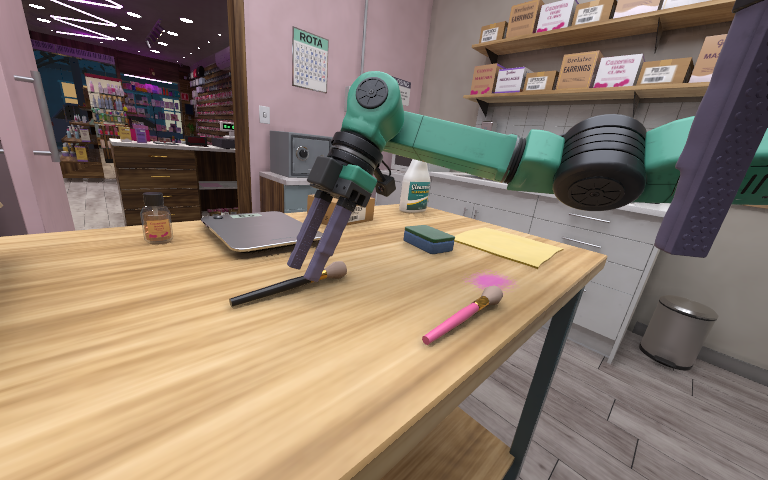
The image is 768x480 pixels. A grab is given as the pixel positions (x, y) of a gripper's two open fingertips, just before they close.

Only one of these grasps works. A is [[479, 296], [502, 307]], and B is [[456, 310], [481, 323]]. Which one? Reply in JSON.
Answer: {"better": "B", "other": "off_balance"}

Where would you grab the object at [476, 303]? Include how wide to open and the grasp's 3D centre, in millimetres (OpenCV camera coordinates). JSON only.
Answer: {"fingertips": [[454, 309], [482, 325]], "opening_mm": 40, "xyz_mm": [103, 94, 355]}

